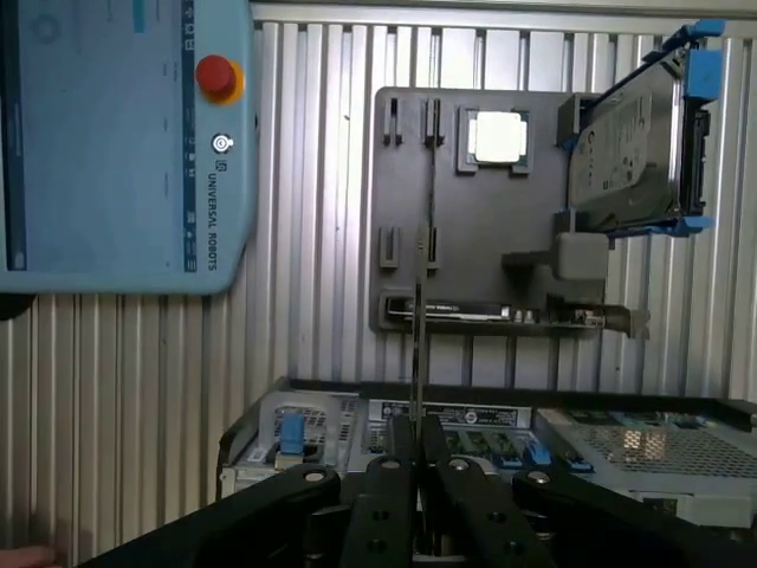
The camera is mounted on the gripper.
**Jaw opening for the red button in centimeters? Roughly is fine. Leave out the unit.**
3

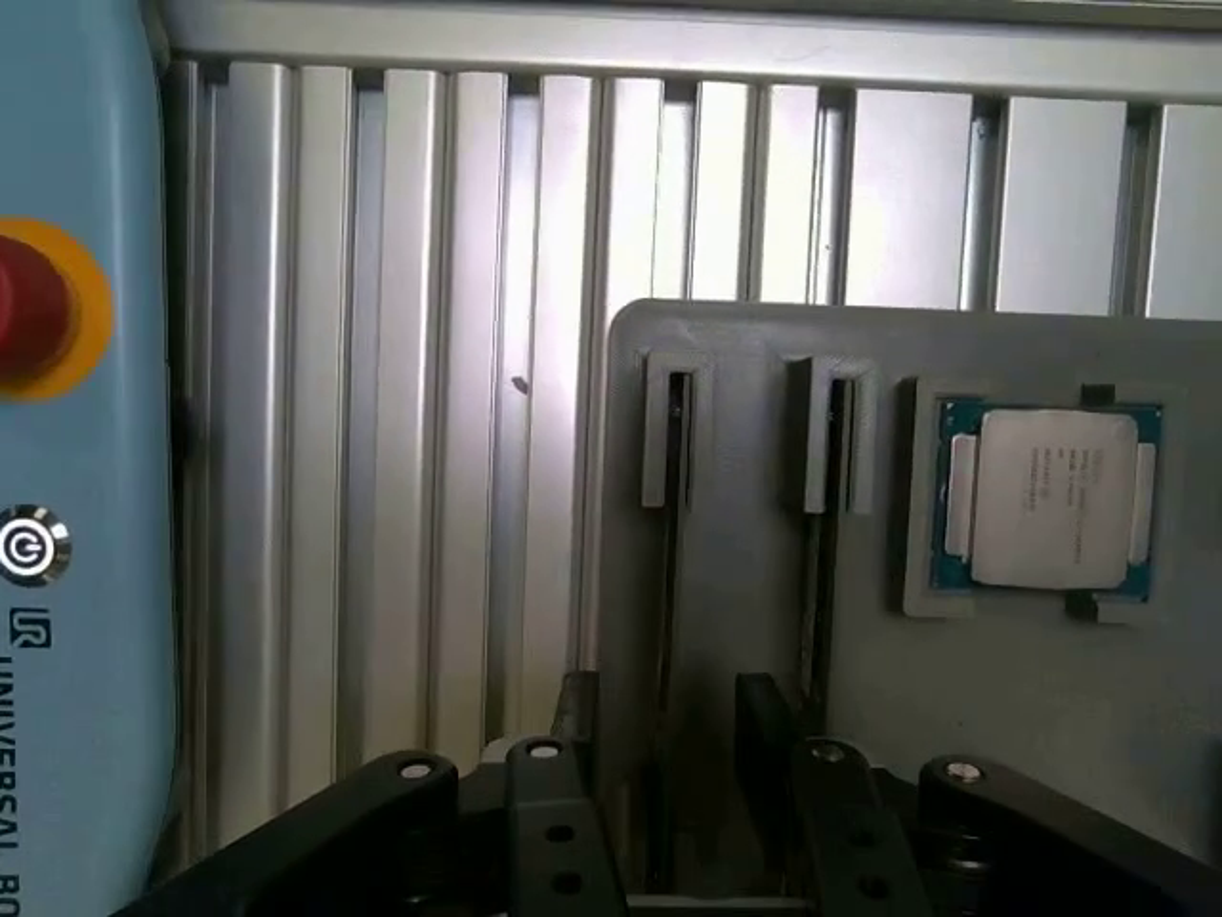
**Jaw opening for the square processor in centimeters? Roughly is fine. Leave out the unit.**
5

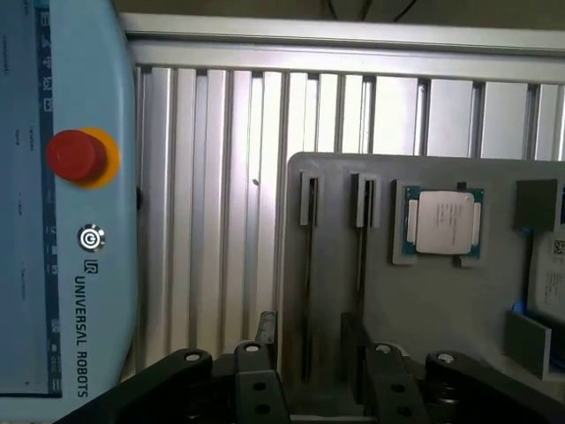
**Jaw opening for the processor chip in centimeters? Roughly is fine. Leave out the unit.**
4

